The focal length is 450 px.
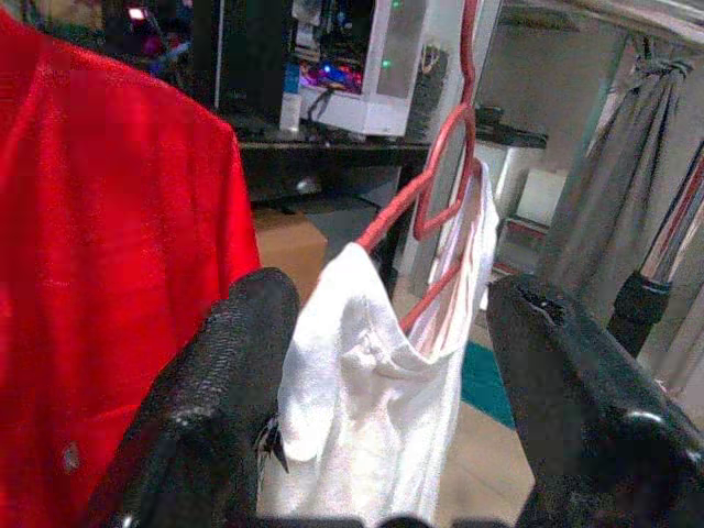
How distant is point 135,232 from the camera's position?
25.4cm

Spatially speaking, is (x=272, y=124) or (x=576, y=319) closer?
(x=576, y=319)

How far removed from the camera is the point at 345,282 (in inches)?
5.09

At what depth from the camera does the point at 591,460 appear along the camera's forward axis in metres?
0.062

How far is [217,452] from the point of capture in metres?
0.061

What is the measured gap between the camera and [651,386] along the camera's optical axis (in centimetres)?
6.3

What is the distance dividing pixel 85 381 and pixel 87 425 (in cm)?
3.0

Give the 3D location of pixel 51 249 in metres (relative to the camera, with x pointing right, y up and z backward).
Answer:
(-0.141, 0.008, -0.206)

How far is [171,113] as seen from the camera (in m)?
0.262

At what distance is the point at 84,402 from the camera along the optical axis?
0.250m

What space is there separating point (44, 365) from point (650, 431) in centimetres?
25.3

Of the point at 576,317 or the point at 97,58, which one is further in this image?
the point at 97,58

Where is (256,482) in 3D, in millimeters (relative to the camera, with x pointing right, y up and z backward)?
(-16, -34, -71)

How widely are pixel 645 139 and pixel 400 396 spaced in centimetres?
137.2

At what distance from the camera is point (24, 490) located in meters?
0.236

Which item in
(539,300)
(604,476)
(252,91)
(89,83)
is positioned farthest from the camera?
(252,91)

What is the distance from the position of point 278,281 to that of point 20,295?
0.548ft
